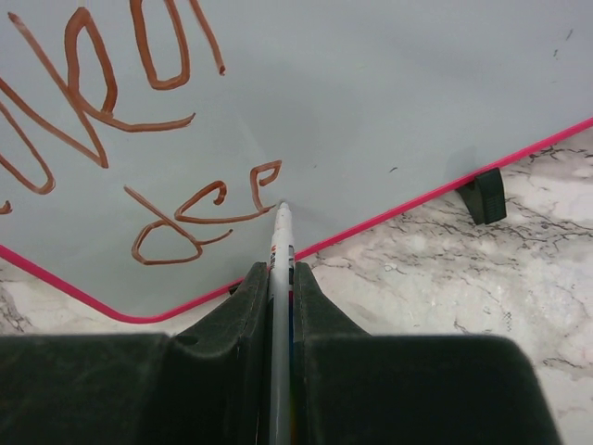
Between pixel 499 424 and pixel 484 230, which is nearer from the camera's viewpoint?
pixel 499 424

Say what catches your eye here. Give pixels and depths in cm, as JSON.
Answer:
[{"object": "marker", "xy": [282, 242], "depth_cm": 15.4}]

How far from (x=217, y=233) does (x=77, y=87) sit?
3.63 inches

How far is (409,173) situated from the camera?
19.7 centimetres

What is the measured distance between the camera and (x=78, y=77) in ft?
0.42

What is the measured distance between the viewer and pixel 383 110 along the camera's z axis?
0.544 ft

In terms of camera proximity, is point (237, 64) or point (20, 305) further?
point (20, 305)

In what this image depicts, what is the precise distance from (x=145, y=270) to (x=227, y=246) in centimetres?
4.8

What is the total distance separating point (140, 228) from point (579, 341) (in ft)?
0.80

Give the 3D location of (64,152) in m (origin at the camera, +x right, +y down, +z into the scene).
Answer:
(-0.095, -0.029, 0.146)

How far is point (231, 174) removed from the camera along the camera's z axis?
0.17m

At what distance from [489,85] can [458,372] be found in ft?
0.57

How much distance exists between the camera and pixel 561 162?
22.0 centimetres

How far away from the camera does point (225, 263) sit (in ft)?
0.70

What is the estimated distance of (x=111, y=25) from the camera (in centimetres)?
12.0

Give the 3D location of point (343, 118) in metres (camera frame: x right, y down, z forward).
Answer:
(0.020, -0.048, 0.164)

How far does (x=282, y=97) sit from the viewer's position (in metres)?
0.15

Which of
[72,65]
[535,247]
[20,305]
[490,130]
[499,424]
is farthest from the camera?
[20,305]
